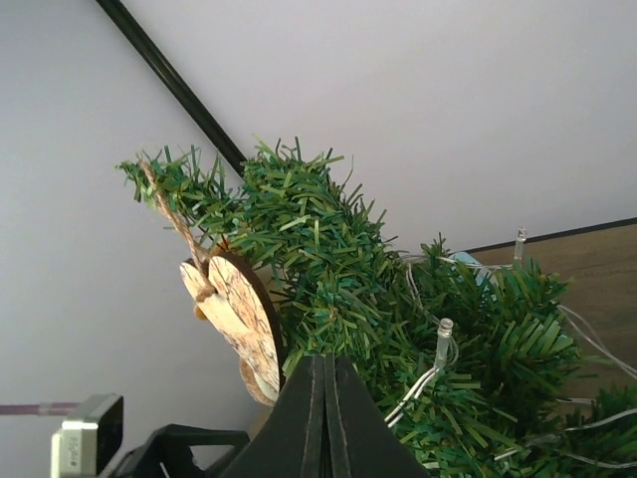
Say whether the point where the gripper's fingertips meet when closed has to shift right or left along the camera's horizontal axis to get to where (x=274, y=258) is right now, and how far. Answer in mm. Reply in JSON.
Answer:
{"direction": "left", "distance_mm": 20}

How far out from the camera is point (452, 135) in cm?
66.0

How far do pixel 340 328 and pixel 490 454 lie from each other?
0.071 metres

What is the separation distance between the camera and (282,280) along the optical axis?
17.3 cm

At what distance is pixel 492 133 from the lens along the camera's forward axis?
0.626m

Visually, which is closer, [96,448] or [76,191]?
[96,448]

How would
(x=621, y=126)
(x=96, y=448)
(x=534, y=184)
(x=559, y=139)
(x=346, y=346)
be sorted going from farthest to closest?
(x=534, y=184)
(x=559, y=139)
(x=621, y=126)
(x=96, y=448)
(x=346, y=346)

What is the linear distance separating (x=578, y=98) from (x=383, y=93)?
0.943ft

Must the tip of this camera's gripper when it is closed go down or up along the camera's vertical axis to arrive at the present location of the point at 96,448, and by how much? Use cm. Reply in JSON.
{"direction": "down", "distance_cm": 10.6}

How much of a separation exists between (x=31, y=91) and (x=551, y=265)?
3.083 ft

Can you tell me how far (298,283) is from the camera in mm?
179

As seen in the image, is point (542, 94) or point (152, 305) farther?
point (152, 305)

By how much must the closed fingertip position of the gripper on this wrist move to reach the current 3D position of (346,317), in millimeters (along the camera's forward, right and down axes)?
(70, 11, -1)

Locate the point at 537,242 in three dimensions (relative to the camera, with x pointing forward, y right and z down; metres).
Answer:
(0.678, 0.389, 0.006)

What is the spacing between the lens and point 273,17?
0.666 metres

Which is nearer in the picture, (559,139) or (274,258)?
(274,258)

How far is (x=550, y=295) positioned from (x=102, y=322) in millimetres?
716

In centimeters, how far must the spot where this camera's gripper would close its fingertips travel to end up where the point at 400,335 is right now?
8.3

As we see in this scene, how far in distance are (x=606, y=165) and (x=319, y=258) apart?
606 millimetres

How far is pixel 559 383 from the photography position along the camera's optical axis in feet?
0.558

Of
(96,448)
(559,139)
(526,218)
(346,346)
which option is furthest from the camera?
(526,218)

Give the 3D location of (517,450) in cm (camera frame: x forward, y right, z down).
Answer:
(14.1, 7.3, 7.7)

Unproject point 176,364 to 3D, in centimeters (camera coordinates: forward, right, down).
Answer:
(76.2, -27.6, 24.8)

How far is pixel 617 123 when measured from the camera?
53.7cm

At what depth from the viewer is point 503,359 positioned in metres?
0.174

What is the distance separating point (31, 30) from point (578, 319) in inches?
40.13

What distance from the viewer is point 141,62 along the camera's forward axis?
843 mm
